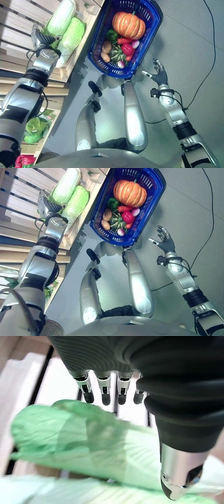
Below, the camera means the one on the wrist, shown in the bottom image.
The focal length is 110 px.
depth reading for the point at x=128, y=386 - 14.5 cm
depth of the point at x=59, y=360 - 25.9 cm
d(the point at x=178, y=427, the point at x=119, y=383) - 10.4 cm
